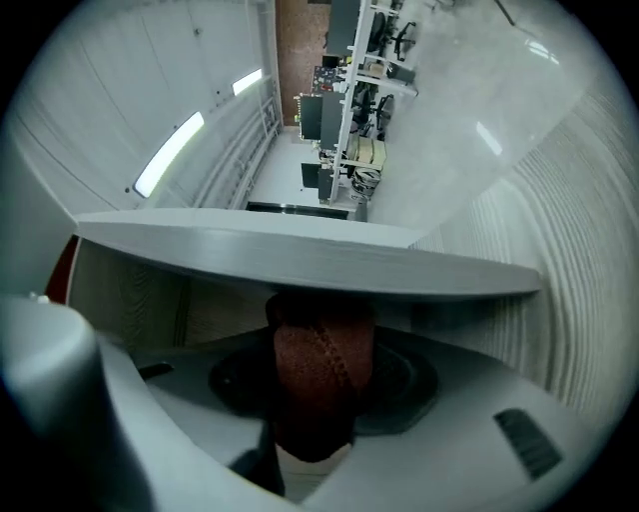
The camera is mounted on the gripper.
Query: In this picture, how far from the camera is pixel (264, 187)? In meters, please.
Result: 3.17
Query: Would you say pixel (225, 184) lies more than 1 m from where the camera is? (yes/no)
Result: yes
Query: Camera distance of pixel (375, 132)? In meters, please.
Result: 2.12
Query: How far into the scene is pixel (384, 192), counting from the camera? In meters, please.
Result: 2.08
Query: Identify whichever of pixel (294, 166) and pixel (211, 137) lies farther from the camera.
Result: pixel (294, 166)
